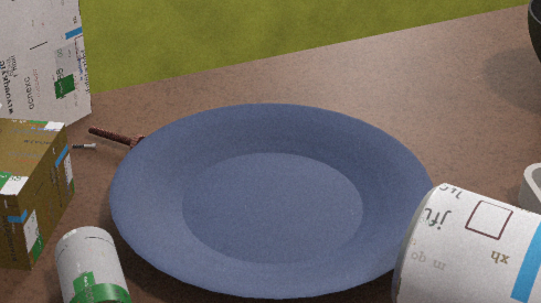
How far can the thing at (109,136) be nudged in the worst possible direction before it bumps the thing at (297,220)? 10 mm
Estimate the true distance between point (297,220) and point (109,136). 159 mm
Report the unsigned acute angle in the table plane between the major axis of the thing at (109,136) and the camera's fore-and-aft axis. 64°
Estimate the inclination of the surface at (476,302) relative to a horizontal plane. 73°
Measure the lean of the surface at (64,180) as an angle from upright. 0°
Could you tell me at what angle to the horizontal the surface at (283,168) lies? 0°
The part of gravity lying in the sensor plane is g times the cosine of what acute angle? 34°
